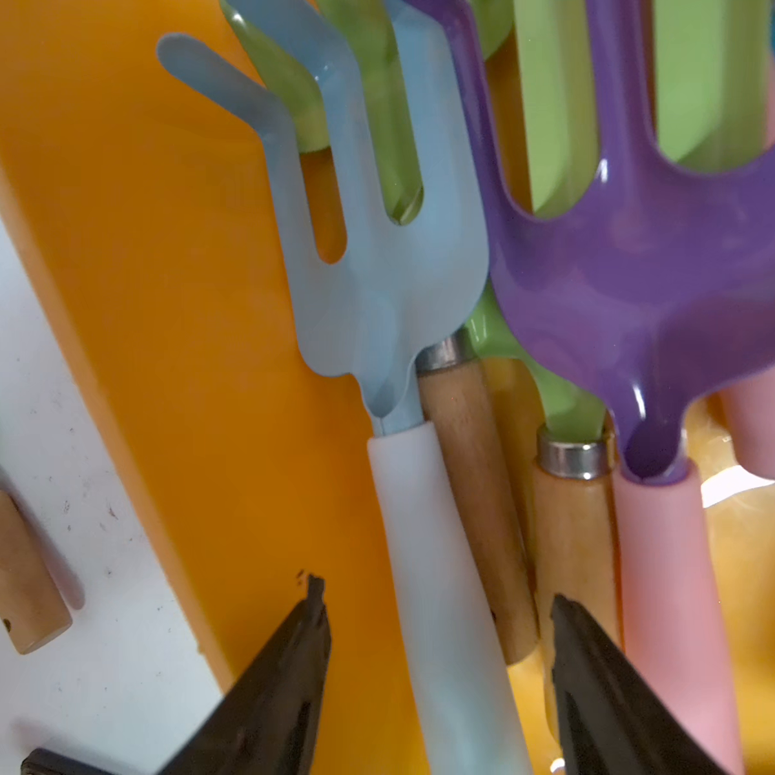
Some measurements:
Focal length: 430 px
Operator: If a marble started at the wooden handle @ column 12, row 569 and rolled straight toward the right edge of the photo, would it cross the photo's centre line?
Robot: yes
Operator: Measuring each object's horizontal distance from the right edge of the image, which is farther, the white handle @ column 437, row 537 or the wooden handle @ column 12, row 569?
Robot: the wooden handle
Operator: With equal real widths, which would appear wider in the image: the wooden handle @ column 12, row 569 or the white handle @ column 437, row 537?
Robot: the white handle
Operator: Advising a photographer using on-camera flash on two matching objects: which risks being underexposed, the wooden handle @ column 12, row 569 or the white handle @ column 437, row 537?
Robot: the wooden handle
